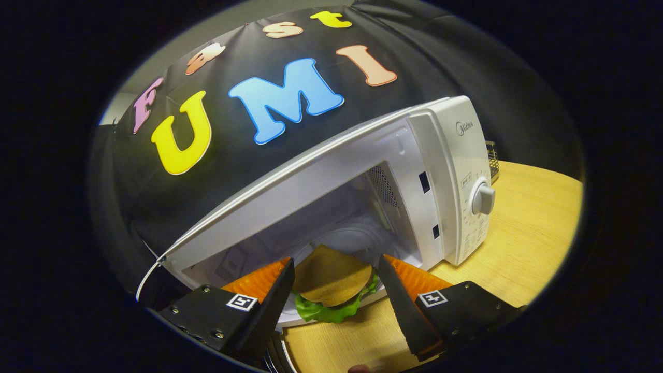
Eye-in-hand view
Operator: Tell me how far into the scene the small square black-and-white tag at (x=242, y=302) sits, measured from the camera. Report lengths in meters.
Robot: 0.063 m.
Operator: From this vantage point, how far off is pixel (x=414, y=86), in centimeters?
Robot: 50.6 cm.
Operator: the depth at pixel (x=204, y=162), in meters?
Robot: 0.454 m.
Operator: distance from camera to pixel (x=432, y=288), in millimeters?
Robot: 82 mm.
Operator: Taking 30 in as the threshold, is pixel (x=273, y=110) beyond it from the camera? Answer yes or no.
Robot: No.
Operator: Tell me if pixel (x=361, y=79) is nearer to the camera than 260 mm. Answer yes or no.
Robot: No.
